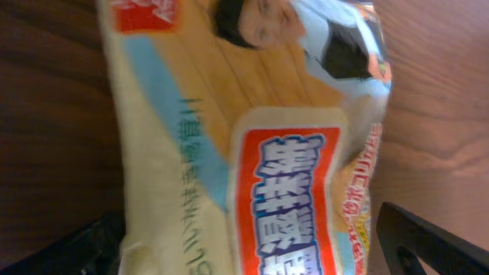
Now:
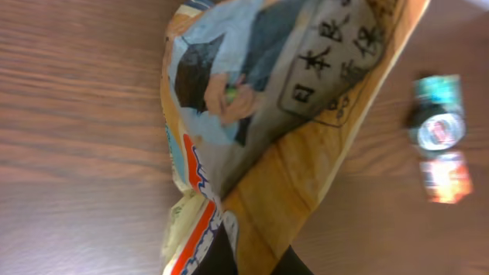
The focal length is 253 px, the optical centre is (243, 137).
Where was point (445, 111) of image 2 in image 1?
out of view
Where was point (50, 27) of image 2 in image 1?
out of view
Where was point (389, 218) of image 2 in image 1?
out of view
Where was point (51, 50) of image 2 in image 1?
out of view
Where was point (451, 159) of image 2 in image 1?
out of view
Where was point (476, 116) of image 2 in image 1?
out of view
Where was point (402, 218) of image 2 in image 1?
out of view
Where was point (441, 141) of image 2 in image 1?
out of view
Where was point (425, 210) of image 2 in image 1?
out of view
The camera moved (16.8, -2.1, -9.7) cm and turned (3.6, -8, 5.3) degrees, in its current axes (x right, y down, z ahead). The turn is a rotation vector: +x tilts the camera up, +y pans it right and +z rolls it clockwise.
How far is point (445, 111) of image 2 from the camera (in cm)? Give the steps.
In image 1: out of view, so can't triangulate
Depth by eye ≈ 36.6 cm
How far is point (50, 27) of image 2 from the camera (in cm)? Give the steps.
In image 1: out of view, so can't triangulate
Depth by eye ≈ 22.0 cm
